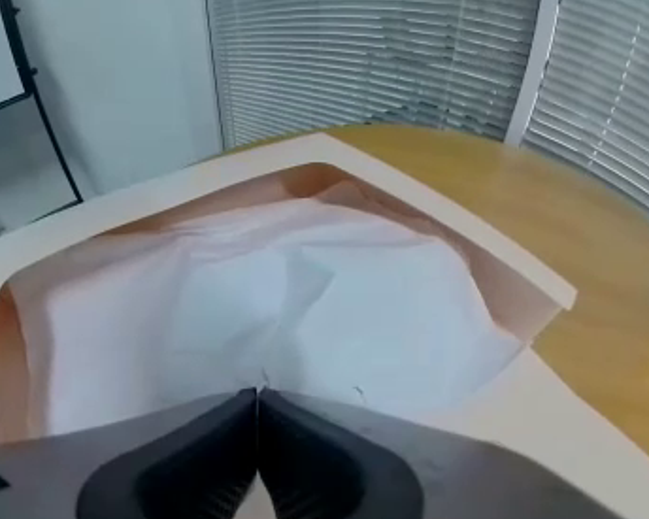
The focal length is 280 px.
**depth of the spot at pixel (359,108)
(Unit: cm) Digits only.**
74.6

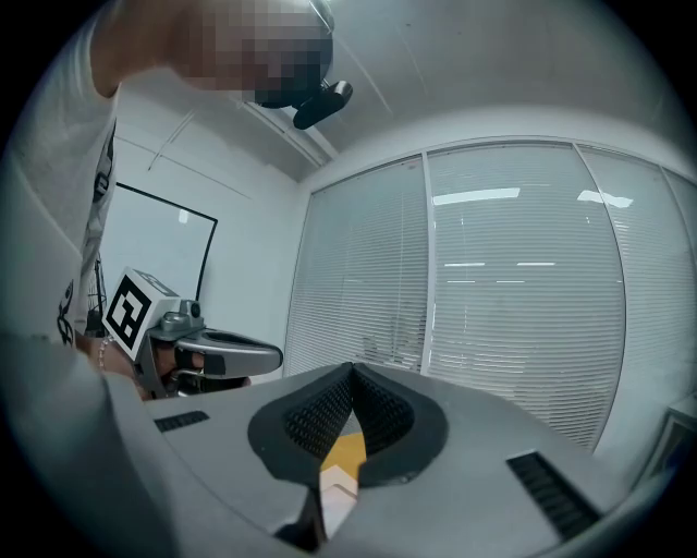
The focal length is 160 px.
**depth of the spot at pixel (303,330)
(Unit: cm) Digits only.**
123.7

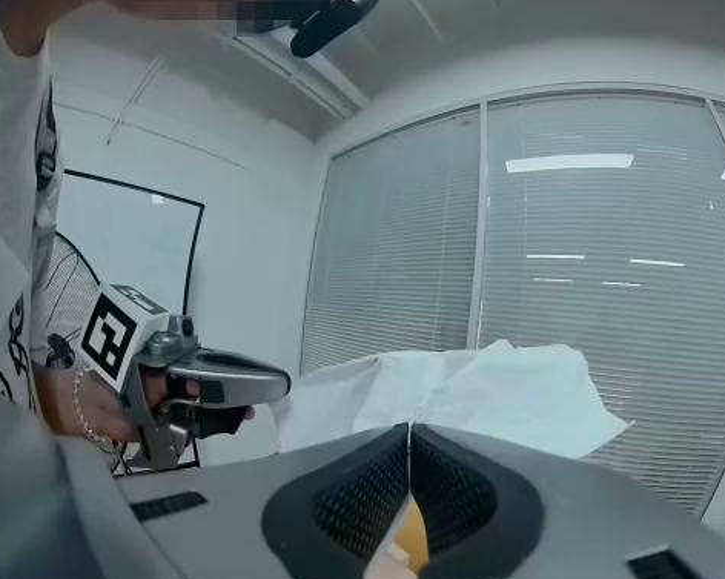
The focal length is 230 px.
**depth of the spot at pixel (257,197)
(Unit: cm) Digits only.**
156.6

